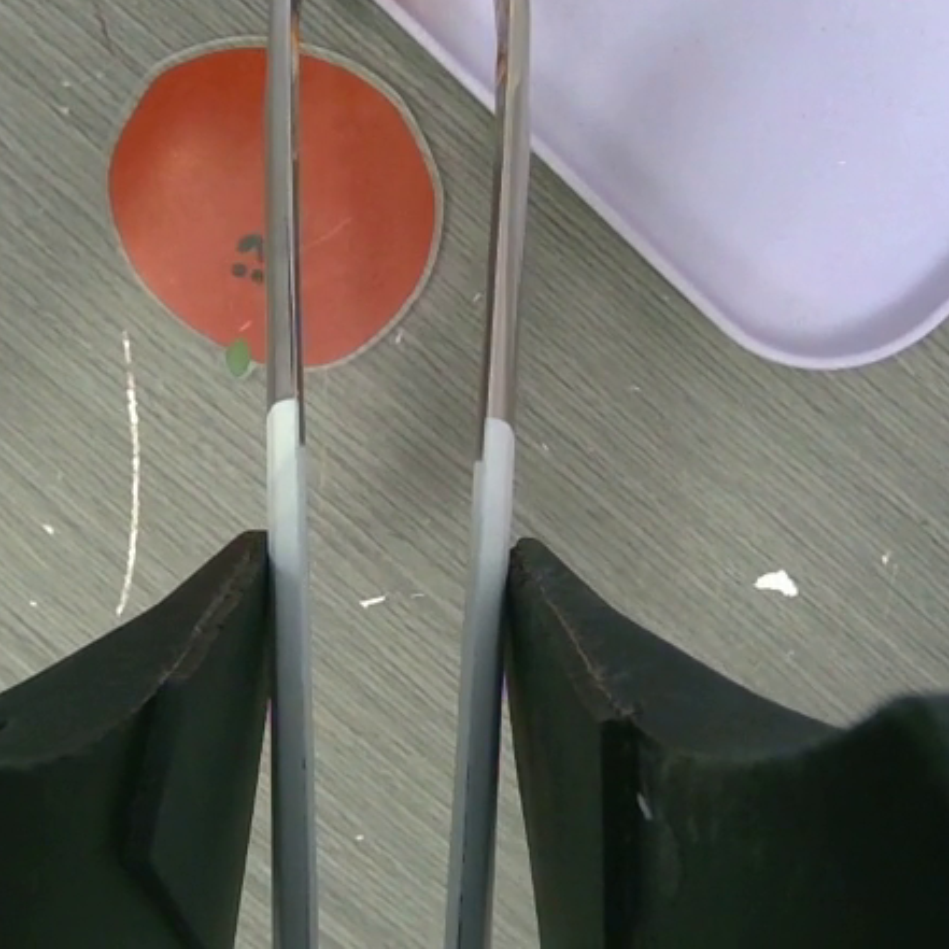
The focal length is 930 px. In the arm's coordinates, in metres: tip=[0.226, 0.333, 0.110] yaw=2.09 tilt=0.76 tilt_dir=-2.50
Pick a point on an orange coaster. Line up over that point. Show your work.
Orange coaster: pixel (190, 140)
Going straight down, the gripper lands at: (435, 467)
Offset right in the image ~ -0.063 m
Offset up in the image ~ 0.084 m
Image right, in the arm's axes = (cos(yaw), sin(yaw)) = (cos(2.09), sin(2.09)) = (-0.496, 0.868)
Image up, in the arm's axes = (-sin(yaw), cos(yaw)) = (-0.868, -0.496)
Move = offset right * image right + offset up * image up = -0.063 * (-0.496, 0.868) + 0.084 * (-0.868, -0.496) = (-0.042, -0.096) m
New position = tip + move = (0.226, 0.333) + (-0.042, -0.096) = (0.184, 0.237) m
Distance to move = sqrt((-0.042)**2 + (-0.096)**2) = 0.105 m
Lined up to begin with (within 0.02 m)? 0.105 >= 0.02, so no
